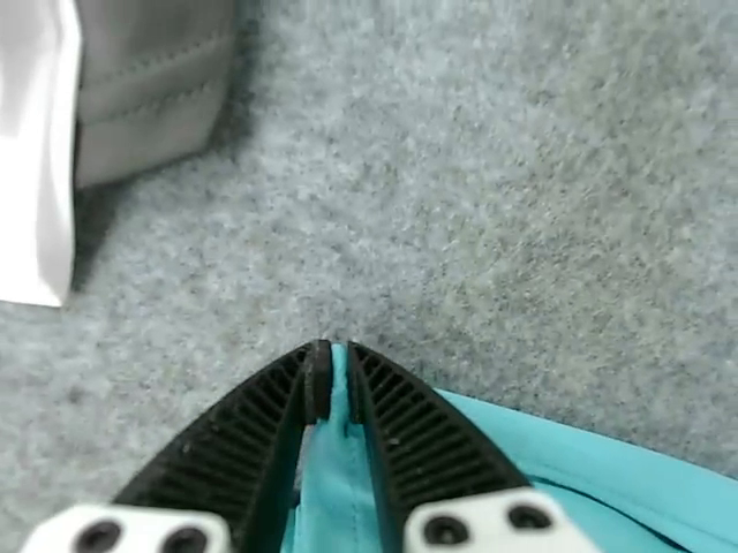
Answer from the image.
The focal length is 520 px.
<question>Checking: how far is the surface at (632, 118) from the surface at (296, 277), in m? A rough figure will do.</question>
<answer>It's about 0.08 meters.</answer>
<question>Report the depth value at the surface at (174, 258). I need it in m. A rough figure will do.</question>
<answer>0.11 meters from the camera.</answer>
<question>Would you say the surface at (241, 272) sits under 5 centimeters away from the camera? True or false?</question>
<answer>False</answer>
